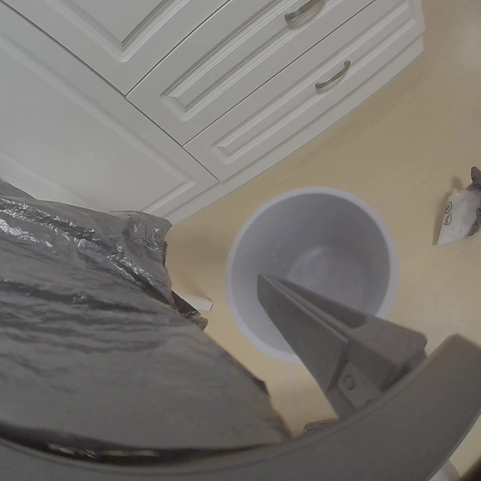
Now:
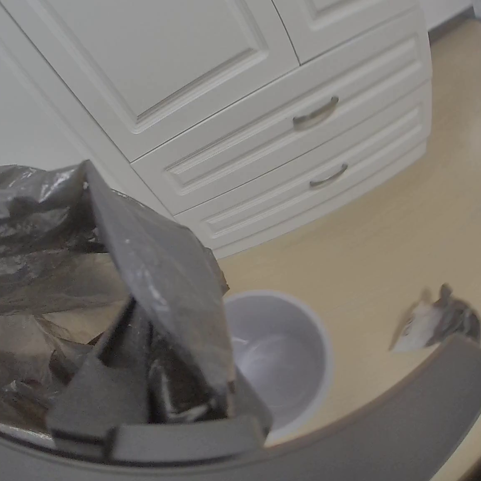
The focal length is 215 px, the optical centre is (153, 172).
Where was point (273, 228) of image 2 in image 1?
[287, 143]
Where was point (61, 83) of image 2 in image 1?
[35, 29]
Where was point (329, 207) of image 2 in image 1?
[339, 113]
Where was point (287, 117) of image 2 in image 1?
[278, 15]
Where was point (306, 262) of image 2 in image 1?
[328, 171]
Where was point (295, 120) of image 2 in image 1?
[286, 17]
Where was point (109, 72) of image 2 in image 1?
[82, 3]
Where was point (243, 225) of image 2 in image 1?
[256, 144]
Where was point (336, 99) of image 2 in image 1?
out of view
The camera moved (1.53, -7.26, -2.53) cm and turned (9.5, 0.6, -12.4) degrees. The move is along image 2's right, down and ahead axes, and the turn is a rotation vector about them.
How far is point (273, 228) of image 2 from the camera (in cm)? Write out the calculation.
Same point in image 1: (287, 143)
Lens distortion: too large to triangulate
Depth ≈ 56.1 cm
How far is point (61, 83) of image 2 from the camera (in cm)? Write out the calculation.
Same point in image 1: (35, 29)
Lens distortion: too large to triangulate
Depth ≈ 38.5 cm
